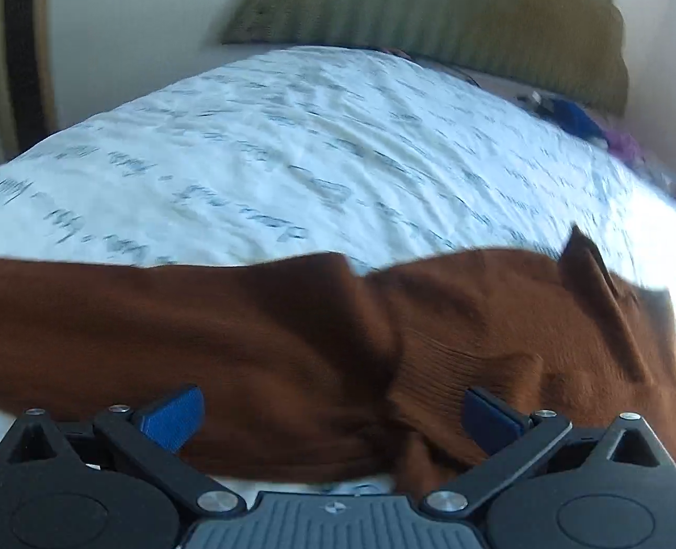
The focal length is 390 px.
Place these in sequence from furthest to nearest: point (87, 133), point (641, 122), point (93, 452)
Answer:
point (641, 122) > point (87, 133) > point (93, 452)

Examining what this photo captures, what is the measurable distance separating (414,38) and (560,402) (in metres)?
1.093

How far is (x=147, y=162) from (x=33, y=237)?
105 mm

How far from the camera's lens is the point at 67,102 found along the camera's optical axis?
0.710 m

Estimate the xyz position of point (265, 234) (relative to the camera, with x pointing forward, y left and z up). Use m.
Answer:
(0.245, 0.046, 0.026)

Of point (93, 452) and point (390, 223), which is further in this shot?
point (390, 223)

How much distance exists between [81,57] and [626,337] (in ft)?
3.522

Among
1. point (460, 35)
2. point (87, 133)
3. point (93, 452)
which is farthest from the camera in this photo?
point (460, 35)

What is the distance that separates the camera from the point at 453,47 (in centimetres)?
104.5

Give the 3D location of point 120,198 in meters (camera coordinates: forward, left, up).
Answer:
(0.236, 0.149, 0.054)

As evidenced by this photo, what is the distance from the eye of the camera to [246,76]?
1.564 feet

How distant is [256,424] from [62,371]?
0.321 ft

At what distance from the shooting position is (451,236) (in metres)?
0.300

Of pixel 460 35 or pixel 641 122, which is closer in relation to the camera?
pixel 460 35

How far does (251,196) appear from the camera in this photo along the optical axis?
270 mm

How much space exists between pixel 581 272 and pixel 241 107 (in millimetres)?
358

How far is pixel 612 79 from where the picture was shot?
1.456 m

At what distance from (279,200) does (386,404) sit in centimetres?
16.5

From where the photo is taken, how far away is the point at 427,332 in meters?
0.219

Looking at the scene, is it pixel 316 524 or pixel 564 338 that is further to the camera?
pixel 564 338

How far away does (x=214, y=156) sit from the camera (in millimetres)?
286

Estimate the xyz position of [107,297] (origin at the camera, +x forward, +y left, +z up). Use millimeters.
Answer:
(177, 119, -10)

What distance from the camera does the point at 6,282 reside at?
0.533 feet
